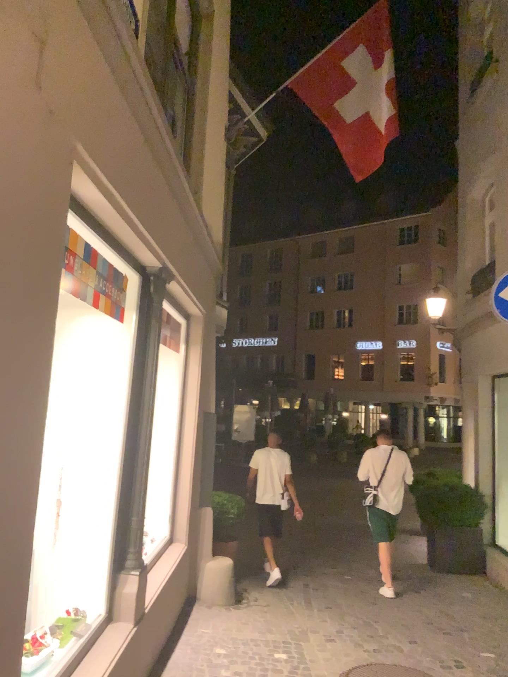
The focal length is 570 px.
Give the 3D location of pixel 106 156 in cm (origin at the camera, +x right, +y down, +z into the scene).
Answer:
(-63, -75, 244)

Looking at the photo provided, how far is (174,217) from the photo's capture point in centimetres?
380

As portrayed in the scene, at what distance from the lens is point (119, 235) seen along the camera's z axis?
117 inches

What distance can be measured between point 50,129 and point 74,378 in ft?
6.97

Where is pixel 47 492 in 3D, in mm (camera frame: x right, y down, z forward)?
(-1279, 1002, 3527)

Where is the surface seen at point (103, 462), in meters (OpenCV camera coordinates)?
(-0.95, 0.83, 3.57)

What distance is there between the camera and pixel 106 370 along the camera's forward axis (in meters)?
3.63

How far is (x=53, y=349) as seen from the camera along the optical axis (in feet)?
12.0

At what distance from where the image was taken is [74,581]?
3.48 meters

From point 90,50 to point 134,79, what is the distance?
504 mm

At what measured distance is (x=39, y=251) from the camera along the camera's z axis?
1768mm

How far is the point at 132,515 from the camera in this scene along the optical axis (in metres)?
3.66

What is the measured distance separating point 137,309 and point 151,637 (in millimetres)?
2275

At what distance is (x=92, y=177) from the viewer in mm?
2289

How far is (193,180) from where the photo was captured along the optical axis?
14.4ft

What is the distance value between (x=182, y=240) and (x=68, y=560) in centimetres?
229
